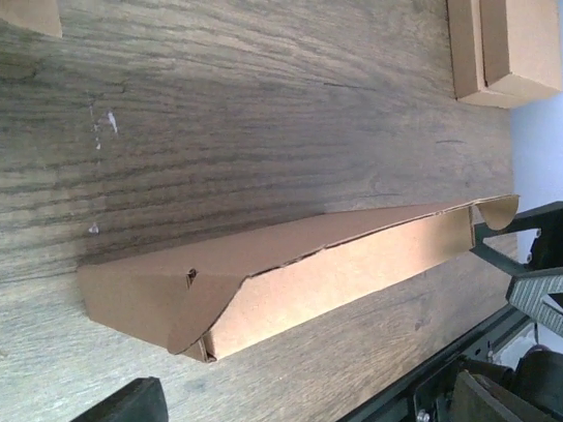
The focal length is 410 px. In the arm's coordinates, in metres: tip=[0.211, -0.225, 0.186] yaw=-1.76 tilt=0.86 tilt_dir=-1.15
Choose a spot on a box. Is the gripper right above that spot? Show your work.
Box: pixel (207, 299)
Where the gripper would land: (199, 359)
Gap right in the picture ~ -0.008 m
Gap up in the picture ~ 0.021 m
Picture right, in the arm's axes = (cos(yaw), sin(yaw)) = (cos(-1.76), sin(-1.76)) = (-0.188, -0.982)
Picture up, in the arm's axes = (-sin(yaw), cos(yaw)) = (0.982, -0.188)
Move = gap right * picture right + gap up * picture up = -0.008 * (-0.188, -0.982) + 0.021 * (0.982, -0.188) = (0.022, 0.004) m
Target = tip + move = (0.211, -0.225) + (0.022, 0.004) = (0.233, -0.221) m
Length of the move = sqrt(0.022**2 + 0.004**2) = 0.022 m
Lined up (within 0.02 m)? 0.022 >= 0.02, so no
